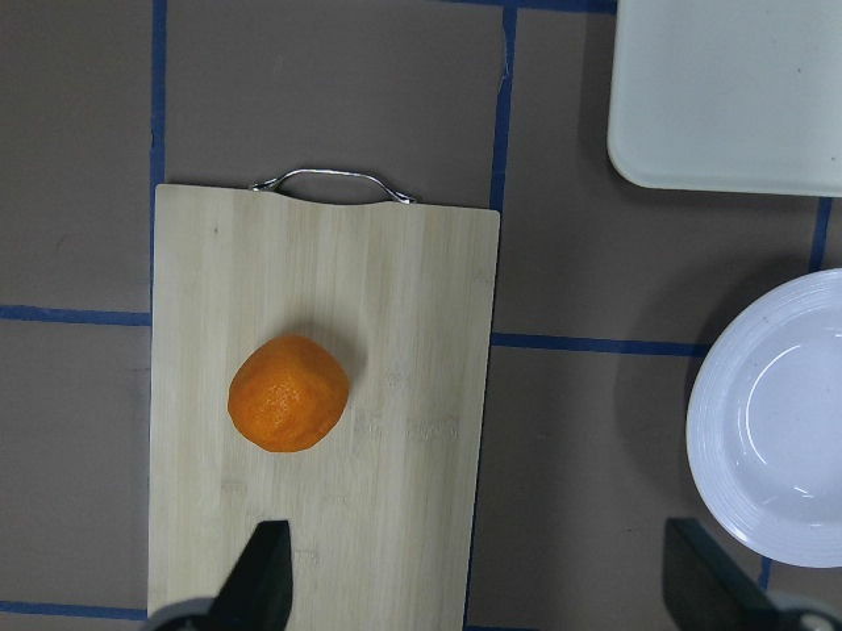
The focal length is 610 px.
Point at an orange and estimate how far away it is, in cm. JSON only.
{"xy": [288, 393], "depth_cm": 38.1}
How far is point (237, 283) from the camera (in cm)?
44.1
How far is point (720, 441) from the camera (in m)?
0.443
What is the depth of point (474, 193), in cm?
44.2
